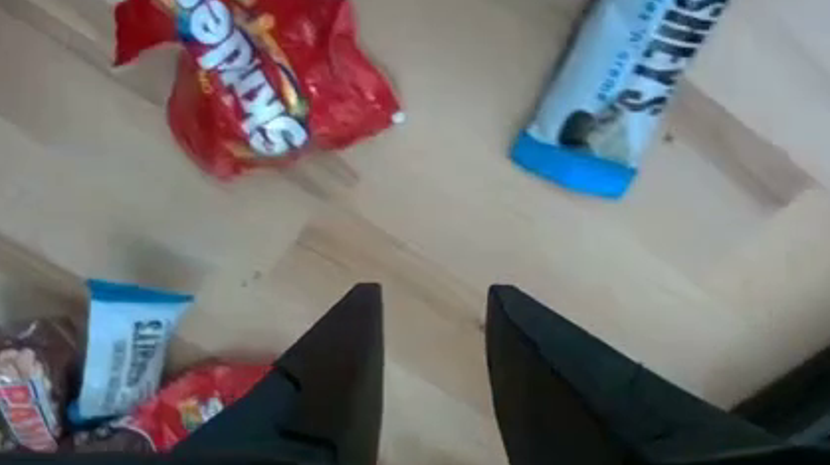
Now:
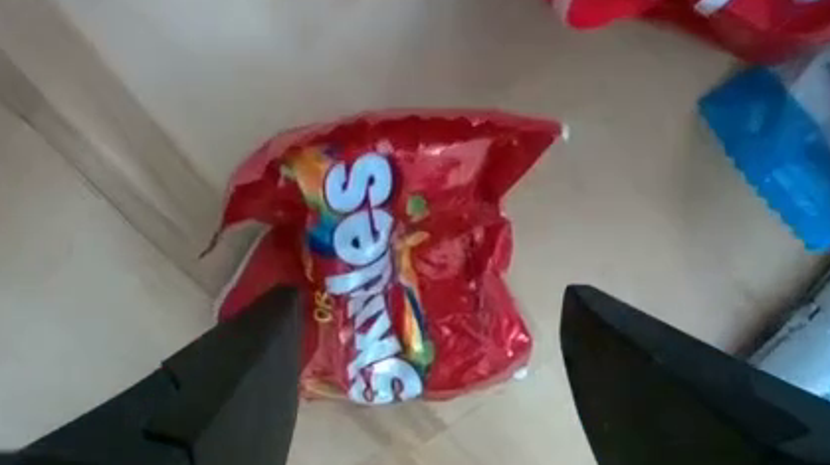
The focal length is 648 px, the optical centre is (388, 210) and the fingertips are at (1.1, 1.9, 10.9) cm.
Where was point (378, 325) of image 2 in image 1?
[263, 94]
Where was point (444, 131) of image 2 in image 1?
out of view
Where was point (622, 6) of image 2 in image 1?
out of view
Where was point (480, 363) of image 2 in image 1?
[350, 110]
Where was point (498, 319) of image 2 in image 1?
[355, 73]
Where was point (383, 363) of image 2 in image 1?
[273, 121]
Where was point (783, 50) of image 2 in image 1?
out of view
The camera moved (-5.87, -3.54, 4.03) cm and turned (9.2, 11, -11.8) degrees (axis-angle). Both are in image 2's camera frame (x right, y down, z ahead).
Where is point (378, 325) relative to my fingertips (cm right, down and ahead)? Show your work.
Match in image 1: (263, 94)
Lens distortion: small
Without the rotation = (263, 94) rotated by (-9.2, -11, 11.8) degrees = (149, 159)
Disparity in x = 149 - 378 = -229 px
Pixels from centre = 149 - 388 = -239 px
Depth = (focal length * move right - pixels from centre * move ahead) / disparity = (648 * (-5.87) - (-239) * 4.03) / (-229) = (-3803.76 - (-963.17)) / (-229) = -2840.59 / (-229) = 12.4 cm
Right of the camera = (x - centre x) * depth / focal length = (378 - 388) * 12.4 / 648 = -0.2 cm
Down from the camera = (y - centre y) * depth / focal length = (325 - 210) * 12.4 / 648 = 2.2 cm
Offset = (right, down, depth) - fingertips = (-0.2, 2.2, 12.4) - (1.1, 1.9, 10.9) = (-1.3, 0.3, 1.5) cm
If I closed now, would that point be between the fingertips? maybe
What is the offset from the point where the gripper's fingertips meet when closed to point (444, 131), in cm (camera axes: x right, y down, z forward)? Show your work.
Match in image 1: out of view, so can't triangulate
Depth by eye: about 10.5 cm
Right of the camera = (x - centre x) * depth / focal length = (444 - 388) * 10.5 / 648 = 0.9 cm
Down from the camera = (y - centre y) * depth / focal length = (131 - 210) * 10.5 / 648 = -1.3 cm
Offset = (right, down, depth) - fingertips = (0.9, -1.3, 10.5) - (1.1, 1.9, 10.9) = (-0.2, -3.2, -0.4) cm
If I closed now, would that point be between the fingertips? no
